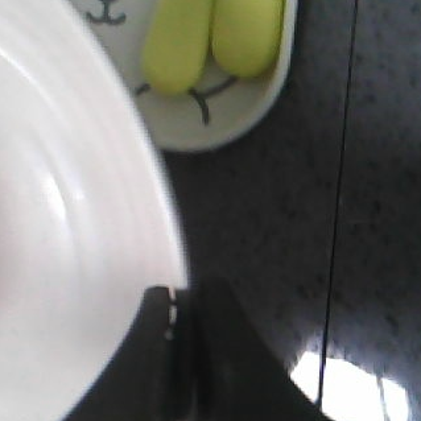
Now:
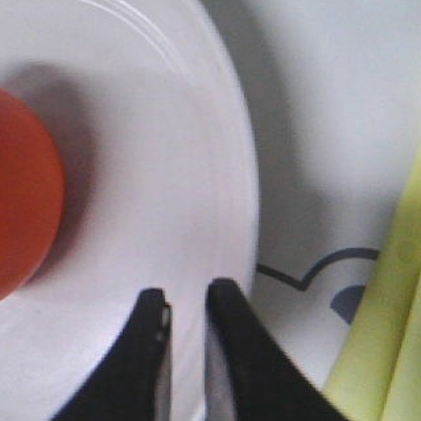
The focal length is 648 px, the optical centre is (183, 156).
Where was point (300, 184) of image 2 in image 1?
out of view
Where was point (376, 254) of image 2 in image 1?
out of view
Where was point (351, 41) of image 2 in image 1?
out of view
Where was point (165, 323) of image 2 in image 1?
on the gripper
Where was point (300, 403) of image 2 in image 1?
on the gripper
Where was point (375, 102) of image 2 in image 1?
out of view
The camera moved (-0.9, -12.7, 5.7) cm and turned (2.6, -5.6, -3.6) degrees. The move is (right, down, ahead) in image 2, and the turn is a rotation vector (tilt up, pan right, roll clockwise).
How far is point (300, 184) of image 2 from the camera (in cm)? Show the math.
Match in image 1: out of view, so can't triangulate
Depth by eye ≈ 18.3 cm
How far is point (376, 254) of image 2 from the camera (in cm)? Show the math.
Match in image 1: out of view, so can't triangulate
Depth by eye ≈ 17.2 cm
